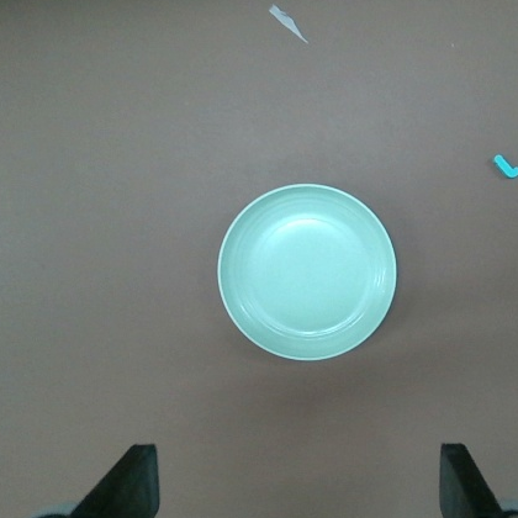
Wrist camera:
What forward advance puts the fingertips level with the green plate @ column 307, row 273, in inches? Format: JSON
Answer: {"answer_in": 15.4}
